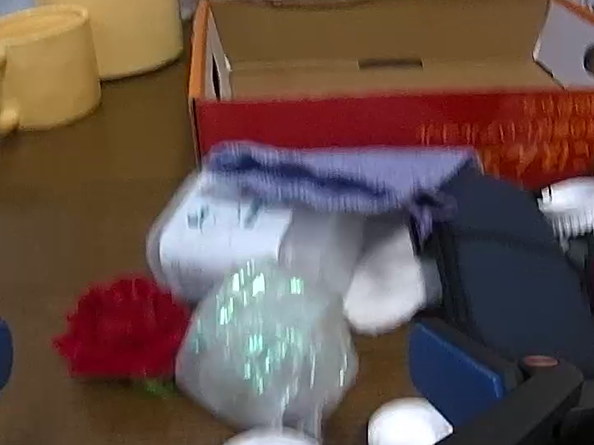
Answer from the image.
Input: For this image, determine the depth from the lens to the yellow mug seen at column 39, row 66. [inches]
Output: From where the picture was taken, the yellow mug seen at column 39, row 66 is about 17.6in away.
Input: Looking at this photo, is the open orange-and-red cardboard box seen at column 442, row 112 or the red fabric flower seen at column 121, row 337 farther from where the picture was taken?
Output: Of the open orange-and-red cardboard box seen at column 442, row 112 and the red fabric flower seen at column 121, row 337, the one farther from the camera is the open orange-and-red cardboard box.
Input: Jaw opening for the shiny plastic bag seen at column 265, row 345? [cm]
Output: Measured across, the shiny plastic bag seen at column 265, row 345 comes to 5.8cm.
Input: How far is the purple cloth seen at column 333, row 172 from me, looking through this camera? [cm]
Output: The range from the camera to the purple cloth seen at column 333, row 172 is 23.2cm.
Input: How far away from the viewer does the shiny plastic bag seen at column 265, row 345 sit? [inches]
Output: The shiny plastic bag seen at column 265, row 345 appears at a camera distance of 7.6in.
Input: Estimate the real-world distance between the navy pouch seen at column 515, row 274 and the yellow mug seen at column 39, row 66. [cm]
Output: Going straight from the navy pouch seen at column 515, row 274 to the yellow mug seen at column 39, row 66 covers 35.9cm.
